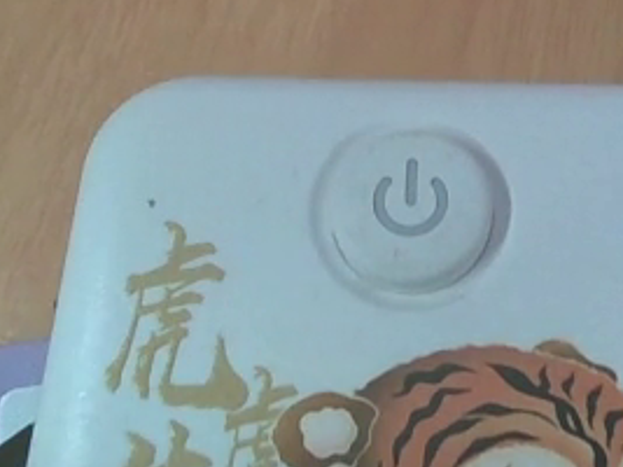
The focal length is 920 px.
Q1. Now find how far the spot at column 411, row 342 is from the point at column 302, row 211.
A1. approx. 1.3 cm

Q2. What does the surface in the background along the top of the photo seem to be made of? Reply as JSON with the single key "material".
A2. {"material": "wood"}

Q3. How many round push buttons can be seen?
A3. Just one

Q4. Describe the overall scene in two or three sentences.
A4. A pale device with rounded corners rests on a brown wood-grain surface, with a round power button near its top edge. Gold Chinese-style characters and part of an orange and black tiger picture decorate its face. A bit of something purple shows at the lower left.

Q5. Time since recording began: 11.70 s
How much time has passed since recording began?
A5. 11.70 s

